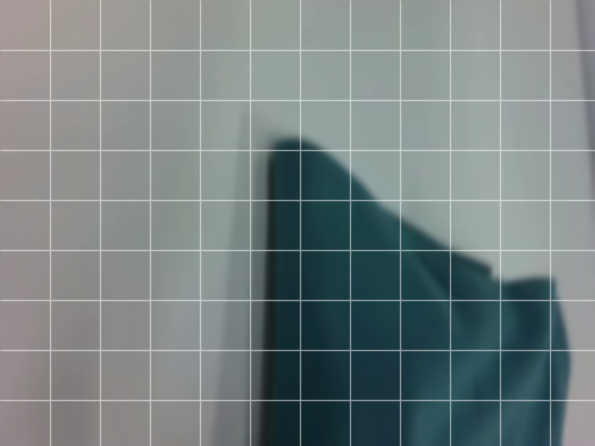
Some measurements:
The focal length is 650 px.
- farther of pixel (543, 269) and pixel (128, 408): pixel (543, 269)
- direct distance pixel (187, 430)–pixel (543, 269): 0.510 metres
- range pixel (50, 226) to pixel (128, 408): 0.062 metres
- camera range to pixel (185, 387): 0.226 metres
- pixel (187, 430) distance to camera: 0.224 metres
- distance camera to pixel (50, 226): 0.188 metres
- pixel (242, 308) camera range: 0.257 metres
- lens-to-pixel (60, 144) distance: 0.194 metres
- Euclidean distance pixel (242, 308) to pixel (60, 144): 0.097 metres
